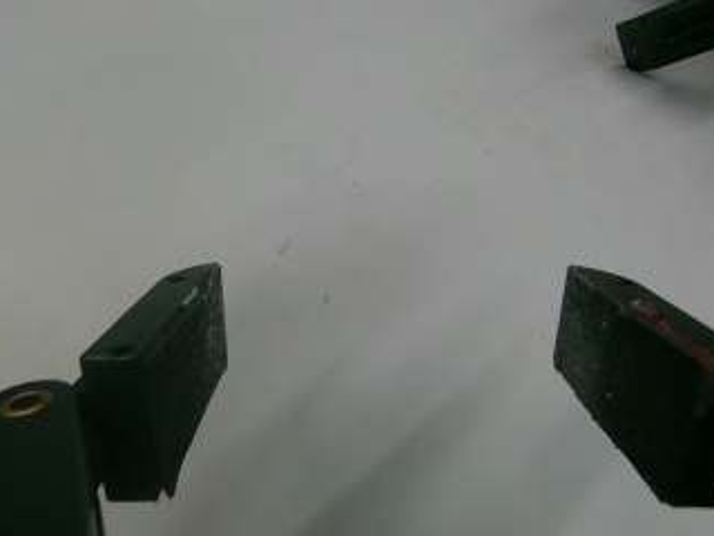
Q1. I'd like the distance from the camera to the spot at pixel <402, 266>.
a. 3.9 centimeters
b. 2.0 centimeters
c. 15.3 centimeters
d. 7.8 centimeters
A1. c. 15.3 centimeters

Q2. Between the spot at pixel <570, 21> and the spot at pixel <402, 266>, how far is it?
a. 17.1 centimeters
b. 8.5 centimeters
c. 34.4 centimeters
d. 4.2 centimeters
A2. a. 17.1 centimeters

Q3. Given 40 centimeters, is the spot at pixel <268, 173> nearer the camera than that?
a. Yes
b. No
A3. a. Yes

